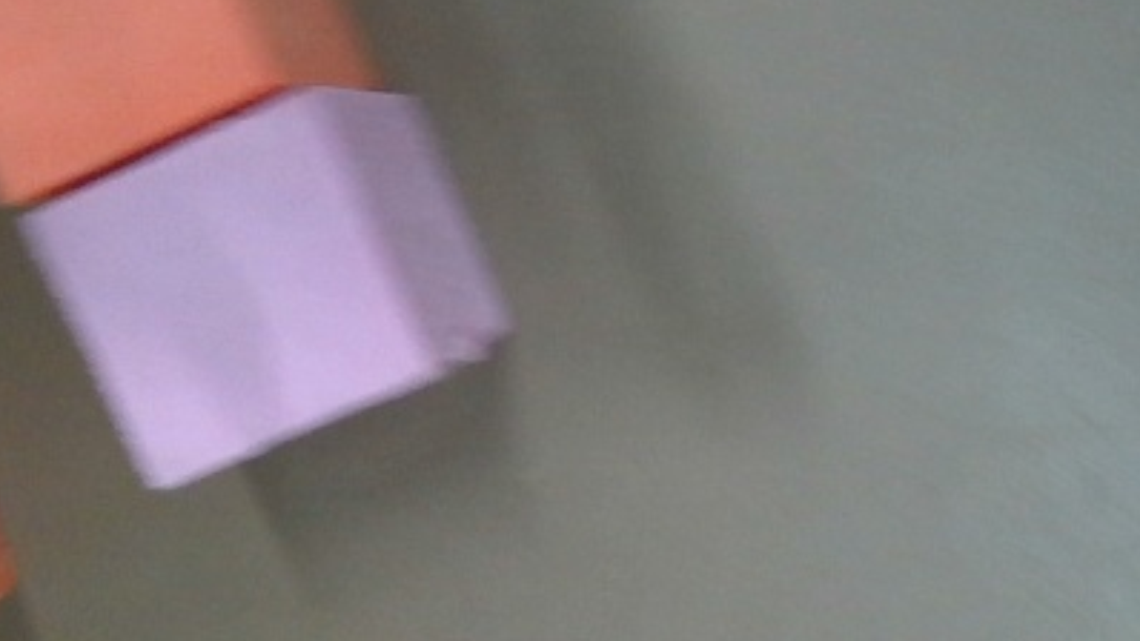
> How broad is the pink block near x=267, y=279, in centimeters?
5.9 cm
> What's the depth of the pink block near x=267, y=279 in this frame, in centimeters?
20.9 cm
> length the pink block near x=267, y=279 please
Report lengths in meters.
0.084 m
